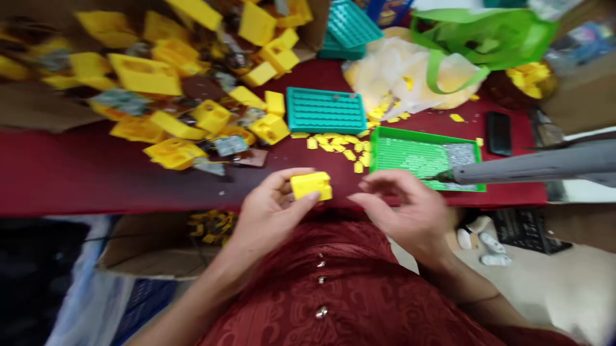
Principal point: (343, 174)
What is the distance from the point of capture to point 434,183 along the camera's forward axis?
321mm

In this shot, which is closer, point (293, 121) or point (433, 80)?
point (293, 121)

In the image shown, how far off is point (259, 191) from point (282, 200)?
0.041m

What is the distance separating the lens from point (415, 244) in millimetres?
137

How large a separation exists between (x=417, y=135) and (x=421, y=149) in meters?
0.047

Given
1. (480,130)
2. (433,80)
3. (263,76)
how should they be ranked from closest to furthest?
(263,76), (433,80), (480,130)

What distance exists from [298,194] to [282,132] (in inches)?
5.58

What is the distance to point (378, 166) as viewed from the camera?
28.9cm

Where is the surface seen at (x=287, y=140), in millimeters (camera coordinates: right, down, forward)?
(-95, -77, 262)

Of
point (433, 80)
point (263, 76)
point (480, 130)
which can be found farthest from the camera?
point (480, 130)

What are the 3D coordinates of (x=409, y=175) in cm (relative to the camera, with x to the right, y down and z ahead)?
(5.9, 0.1, 13.9)

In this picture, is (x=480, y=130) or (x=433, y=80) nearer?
(x=433, y=80)

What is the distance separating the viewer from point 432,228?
0.433ft

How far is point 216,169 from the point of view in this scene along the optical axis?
210 millimetres

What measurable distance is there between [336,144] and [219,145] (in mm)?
173

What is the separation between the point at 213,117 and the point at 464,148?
45.9cm

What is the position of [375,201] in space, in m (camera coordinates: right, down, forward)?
(0.029, 0.033, 0.142)

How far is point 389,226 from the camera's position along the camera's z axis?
14.0cm

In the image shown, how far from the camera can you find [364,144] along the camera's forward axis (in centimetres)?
30.1

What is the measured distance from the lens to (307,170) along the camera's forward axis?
0.628ft

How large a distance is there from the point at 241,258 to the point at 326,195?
0.356ft

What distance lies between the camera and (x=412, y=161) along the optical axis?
31.4cm
